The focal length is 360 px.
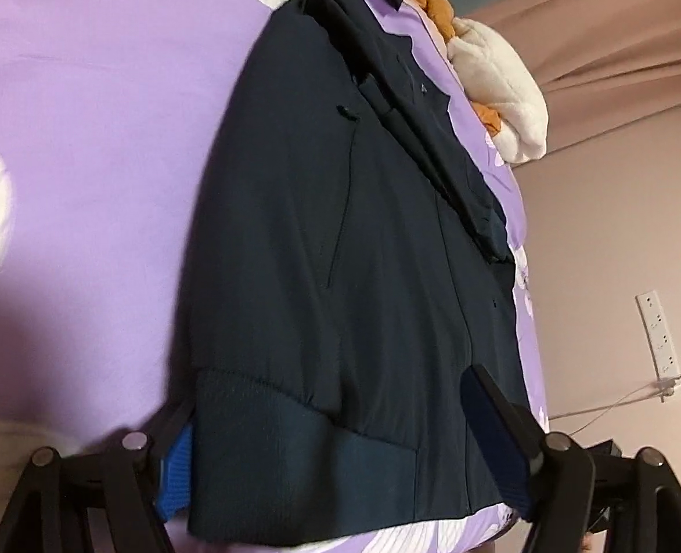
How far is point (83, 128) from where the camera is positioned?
0.095m

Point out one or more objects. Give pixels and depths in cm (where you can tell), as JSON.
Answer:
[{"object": "purple floral bedspread", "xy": [62, 99]}, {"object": "dark navy jacket", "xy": [352, 268]}, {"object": "wall socket strip", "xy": [659, 338], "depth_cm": 87.0}]

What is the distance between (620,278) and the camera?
107.8 centimetres

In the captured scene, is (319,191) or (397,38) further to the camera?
(397,38)

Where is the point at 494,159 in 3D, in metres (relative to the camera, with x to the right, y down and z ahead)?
(0.417, -0.320, 0.876)

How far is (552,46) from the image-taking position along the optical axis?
3.679ft

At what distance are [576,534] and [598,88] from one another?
189.1 cm

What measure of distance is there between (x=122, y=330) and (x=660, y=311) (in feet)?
4.812

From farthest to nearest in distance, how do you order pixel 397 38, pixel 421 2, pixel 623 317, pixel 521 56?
pixel 521 56
pixel 623 317
pixel 421 2
pixel 397 38

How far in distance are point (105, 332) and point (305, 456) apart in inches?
2.95

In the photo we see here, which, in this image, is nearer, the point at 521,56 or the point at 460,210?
the point at 460,210

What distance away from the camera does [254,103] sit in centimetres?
16.4

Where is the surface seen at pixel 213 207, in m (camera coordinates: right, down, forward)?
(-0.047, -0.025, 0.125)

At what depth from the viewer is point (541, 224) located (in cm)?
144.7

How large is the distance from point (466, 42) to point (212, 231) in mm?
969

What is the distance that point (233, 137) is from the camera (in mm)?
145

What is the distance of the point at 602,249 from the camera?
1.187 m

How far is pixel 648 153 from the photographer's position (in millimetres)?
1184
